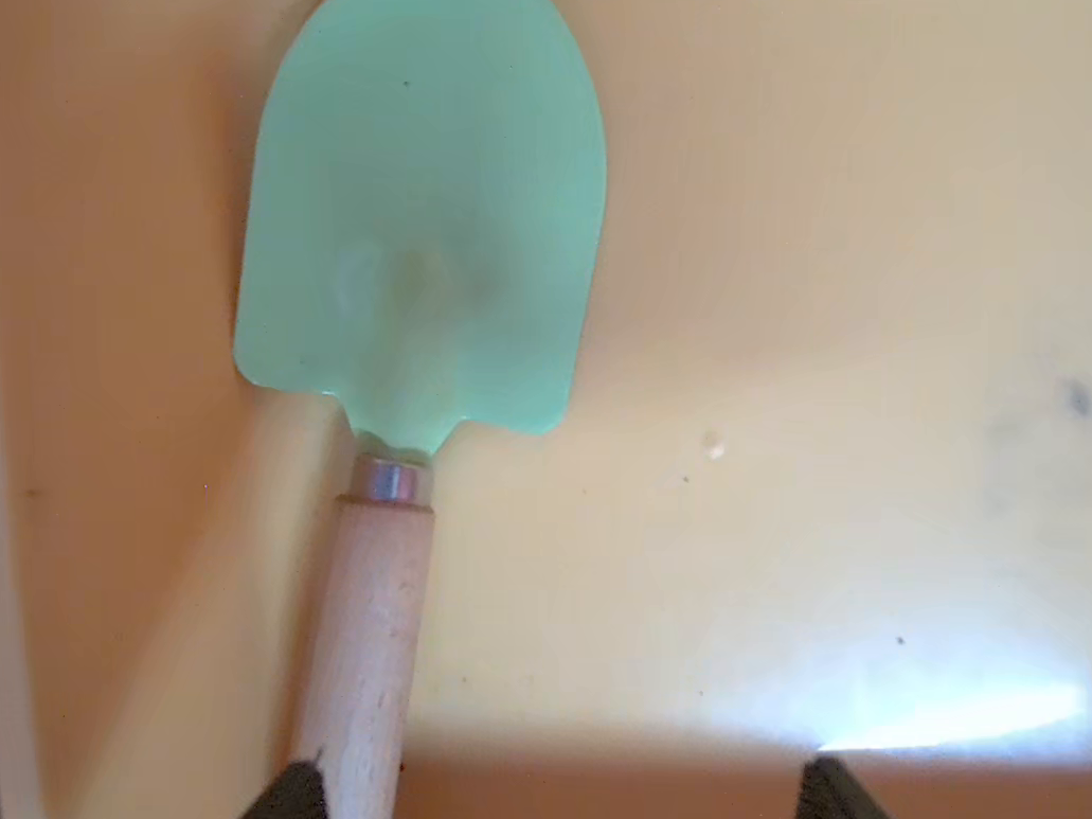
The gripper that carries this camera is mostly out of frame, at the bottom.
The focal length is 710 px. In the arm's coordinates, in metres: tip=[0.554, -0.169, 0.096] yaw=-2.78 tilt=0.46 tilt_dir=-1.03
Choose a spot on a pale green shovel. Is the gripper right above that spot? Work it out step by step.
Pale green shovel: pixel (426, 215)
Going straight down, the gripper lands at: (580, 622)
Gap right in the image ≈ -0.029 m
Gap up in the image ≈ 0.082 m
Image right, in the arm's axes = (cos(yaw), sin(yaw)) = (cos(-2.78), sin(-2.78)) = (-0.935, -0.354)
Image up, in the arm's axes = (-sin(yaw), cos(yaw)) = (0.354, -0.935)
Move = gap right * image right + gap up * image up = -0.029 * (-0.935, -0.354) + 0.082 * (0.354, -0.935) = (0.056, -0.066) m
Target = tip + move = (0.554, -0.169) + (0.056, -0.066) = (0.610, -0.235) m
Length of the move = sqrt(0.056^2 + (-0.066)^2) = 0.087 m
Lined up (within 0.02 m)? 0.087 >= 0.02, so no
